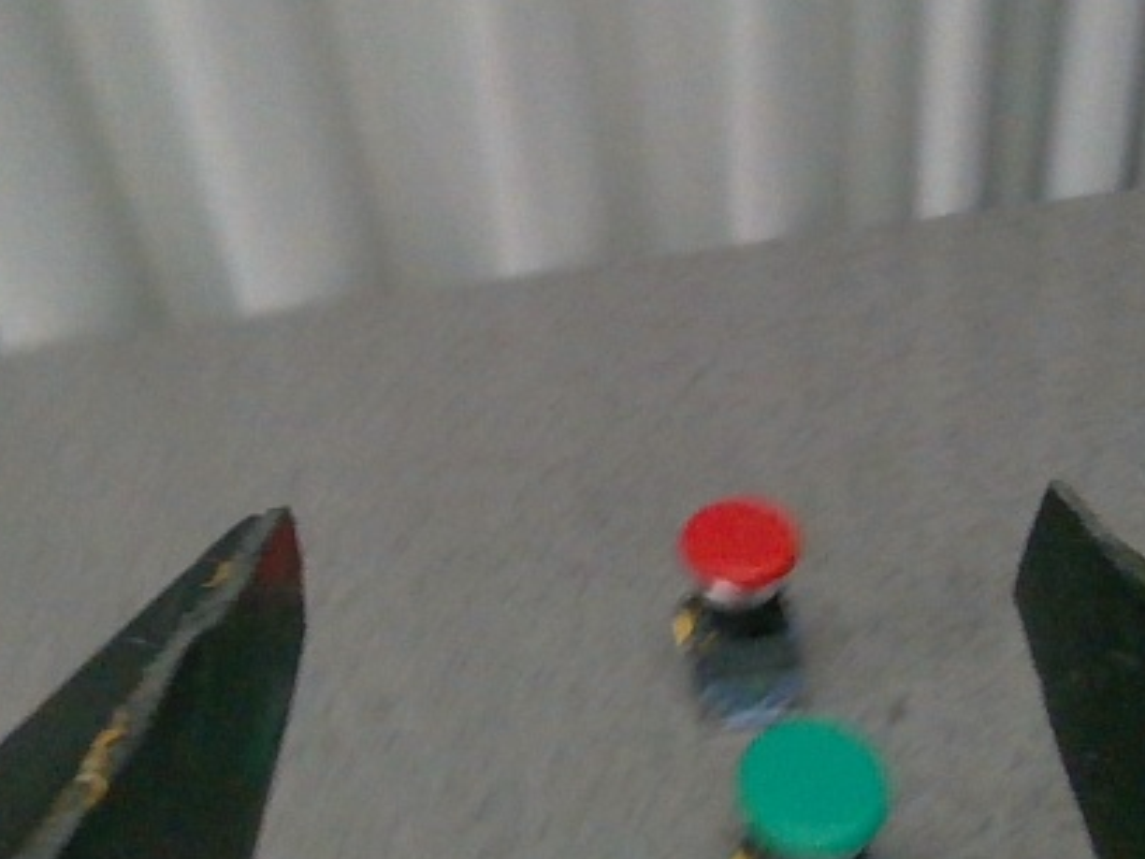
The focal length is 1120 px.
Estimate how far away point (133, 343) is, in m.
0.673
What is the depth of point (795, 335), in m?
0.587
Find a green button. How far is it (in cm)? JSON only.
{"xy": [812, 790], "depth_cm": 27.8}
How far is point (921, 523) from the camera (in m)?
0.455
